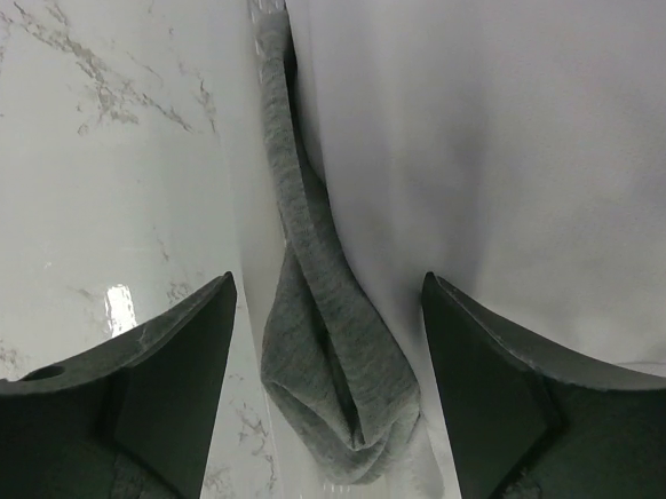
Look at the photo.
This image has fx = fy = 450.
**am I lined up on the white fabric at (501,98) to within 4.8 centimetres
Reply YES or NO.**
NO

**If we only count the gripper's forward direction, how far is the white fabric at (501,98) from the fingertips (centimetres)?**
About 4.0 centimetres, forward only.

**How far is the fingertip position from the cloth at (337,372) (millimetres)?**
Approximately 27 millimetres.

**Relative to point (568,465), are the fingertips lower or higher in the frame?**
The fingertips are higher in the frame.

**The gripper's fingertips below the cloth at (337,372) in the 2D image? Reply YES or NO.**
NO.

